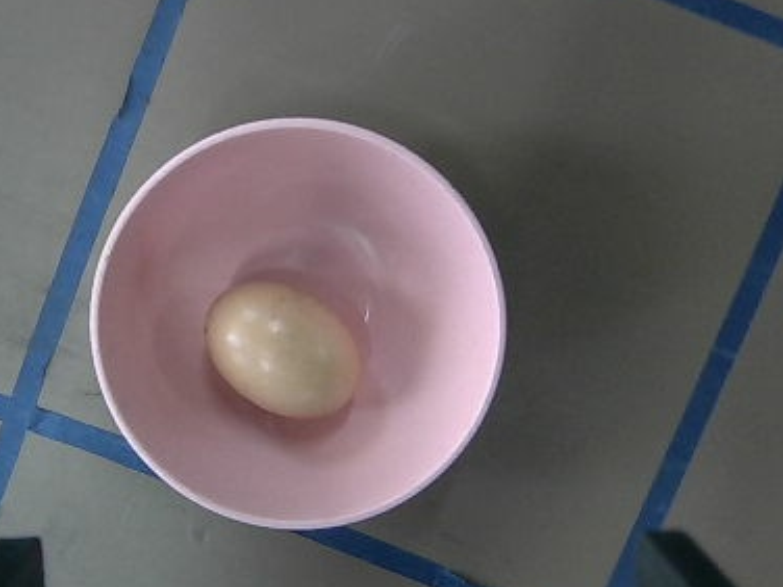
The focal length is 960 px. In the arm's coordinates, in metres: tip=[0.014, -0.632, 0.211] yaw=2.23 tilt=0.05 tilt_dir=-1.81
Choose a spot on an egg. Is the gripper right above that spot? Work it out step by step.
Egg: pixel (278, 344)
Spot straight below the gripper: (310, 345)
Gap right in the image ≈ -0.012 m
Gap up in the image ≈ 0.001 m
Image right, in the arm's axes = (cos(yaw), sin(yaw)) = (cos(2.23), sin(2.23)) = (-0.612, 0.790)
Image up, in the arm's axes = (-sin(yaw), cos(yaw)) = (-0.790, -0.612)
Move = gap right * image right + gap up * image up = -0.012 * (-0.612, 0.790) + 0.001 * (-0.790, -0.612) = (0.007, -0.010) m
Target = tip + move = (0.014, -0.632) + (0.007, -0.010) = (0.021, -0.642) m
Length of the move = sqrt(0.007^2 + (-0.010)^2) = 0.012 m
Lined up (within 0.02 m)? 0.012 < 0.02, so yes
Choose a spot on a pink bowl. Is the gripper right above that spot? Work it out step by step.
Pink bowl: pixel (327, 209)
Spot straight below the gripper: (310, 345)
Gap right in the image ≈ 0.006 m
Gap up in the image ≈ 0.046 m
Image right, in the arm's axes = (cos(yaw), sin(yaw)) = (cos(2.23), sin(2.23)) = (-0.612, 0.790)
Image up, in the arm's axes = (-sin(yaw), cos(yaw)) = (-0.790, -0.612)
Move = gap right * image right + gap up * image up = 0.006 * (-0.612, 0.790) + 0.046 * (-0.790, -0.612) = (-0.040, -0.023) m
Target = tip + move = (0.014, -0.632) + (-0.040, -0.023) = (-0.026, -0.655) m
Length of the move = sqrt((-0.040)^2 + (-0.023)^2) = 0.046 m
Lined up (within 0.02 m)? 0.046 >= 0.02, so no
